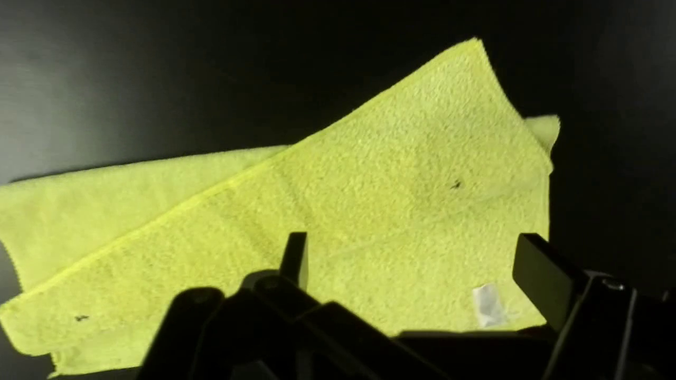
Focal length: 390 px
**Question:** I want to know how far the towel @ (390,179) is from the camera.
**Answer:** 0.256 meters

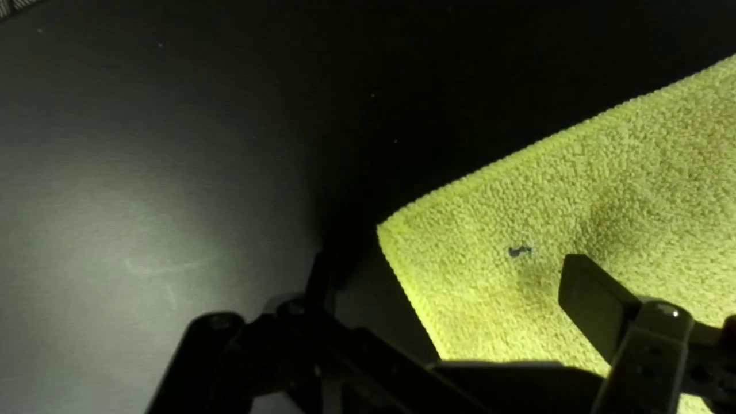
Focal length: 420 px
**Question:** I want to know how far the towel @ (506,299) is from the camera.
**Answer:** 0.162 meters

